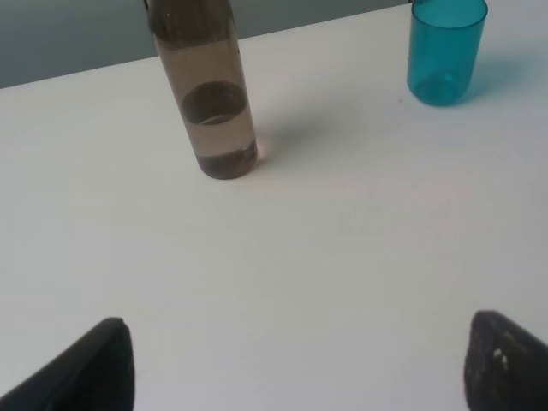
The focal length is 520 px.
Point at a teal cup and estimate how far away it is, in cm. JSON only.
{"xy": [445, 51], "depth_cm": 48.0}
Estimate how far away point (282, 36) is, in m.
0.64
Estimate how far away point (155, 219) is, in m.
0.47
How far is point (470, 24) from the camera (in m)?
0.50
